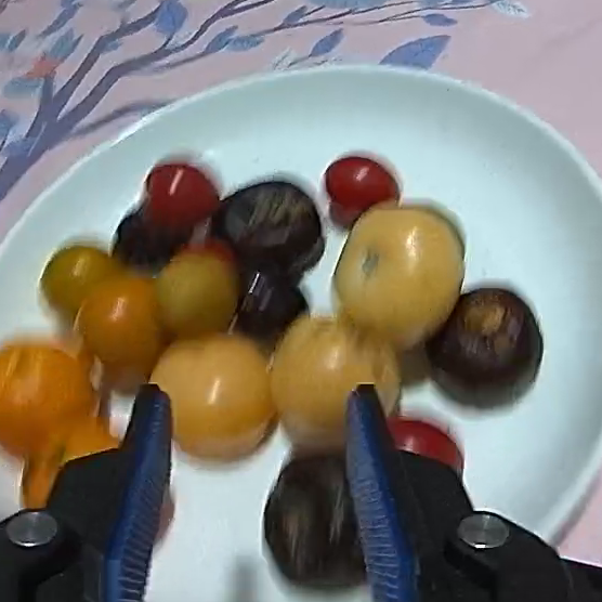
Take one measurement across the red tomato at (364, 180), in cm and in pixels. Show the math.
Physical size ≈ 2.6 cm
Endpoints: (330, 200), (386, 168)
Apparent size = √((386 - 330)² + (200 - 168)²) = 64 px
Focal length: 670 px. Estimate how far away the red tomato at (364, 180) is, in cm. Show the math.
Distance = focal length · physical size / apparent size = 670 · 2.6 / 64 = 27.2 cm
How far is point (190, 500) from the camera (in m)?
0.212
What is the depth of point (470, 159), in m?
0.269
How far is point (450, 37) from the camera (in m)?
0.360
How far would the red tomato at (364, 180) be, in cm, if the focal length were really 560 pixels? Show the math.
Distance = focal length · physical size / apparent size = 560 · 2.6 / 64 = 22.8 cm
